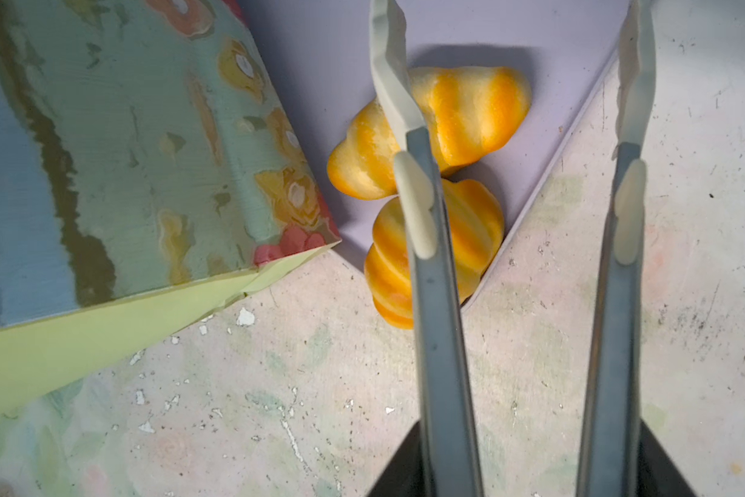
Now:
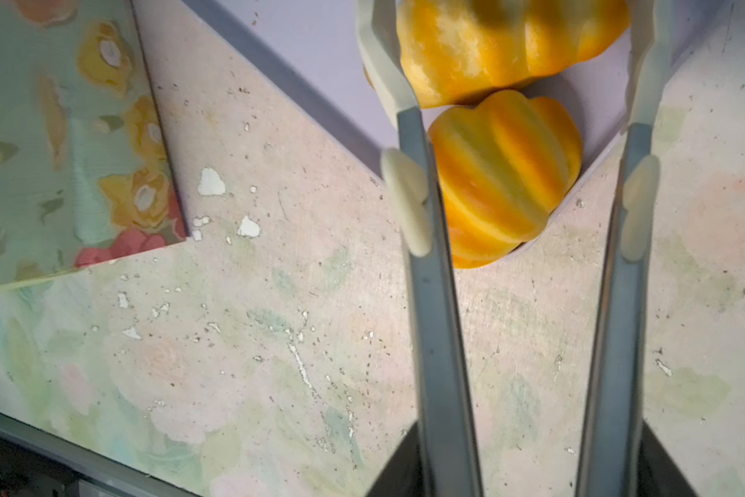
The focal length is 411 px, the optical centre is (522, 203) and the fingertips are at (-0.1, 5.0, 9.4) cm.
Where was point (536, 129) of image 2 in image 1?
[456, 208]
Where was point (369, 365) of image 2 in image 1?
[352, 432]
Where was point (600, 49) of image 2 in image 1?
[501, 143]
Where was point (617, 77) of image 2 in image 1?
[525, 157]
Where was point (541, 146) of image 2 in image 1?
[461, 220]
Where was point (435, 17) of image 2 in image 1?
[372, 136]
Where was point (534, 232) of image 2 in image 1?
[471, 292]
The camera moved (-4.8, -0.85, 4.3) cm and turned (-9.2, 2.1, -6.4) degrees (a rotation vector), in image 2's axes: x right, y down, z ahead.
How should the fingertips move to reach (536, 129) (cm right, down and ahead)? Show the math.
Match in image 1: (456, 208)
Lens distortion: small
Without the rotation = (456, 208) rotated by (9.2, -2.1, 6.4) degrees = (443, 133)
Parallax in x = 443 - 536 = -93 px
Pixels from centre = 443 - 522 = -79 px
Depth = (focal length × move right - pixels from centre × move ahead) / parallax = (411 × (-4.8) - (-79) × 4.3) / (-93) = (-1972.8 - (-339.7)) / (-93) = -1633.1 / (-93) = 17.6 cm
Right of the camera ≈ 0.6 cm
Down from the camera ≈ -3.0 cm
Offset = (right, down, depth) - fingertips = (0.6, -3.0, 17.6) - (-0.1, 5.0, 9.4) = (0.7, -8.0, 8.2) cm
Between the fingers? no
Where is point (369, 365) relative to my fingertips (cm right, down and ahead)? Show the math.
Match in image 1: (352, 432)
Lens distortion: small
Without the rotation = (352, 432) rotated by (9.2, -2.1, 6.4) degrees = (327, 336)
Parallax in x = 327 - 369 = -42 px
Pixels from centre = 327 - 522 = -195 px
Depth = (focal length × move right - pixels from centre × move ahead) / parallax = (411 × (-4.8) - (-195) × 4.3) / (-42) = (-1972.8 - (-838.5)) / (-42) = -1134.3 / (-42) = 27.0 cm
Right of the camera ≈ -10.0 cm
Down from the camera ≈ 9.9 cm
Offset = (right, down, depth) - fingertips = (-10.0, 9.9, 27.0) - (-0.1, 5.0, 9.4) = (-9.9, 4.9, 17.6) cm
Between the fingers? no
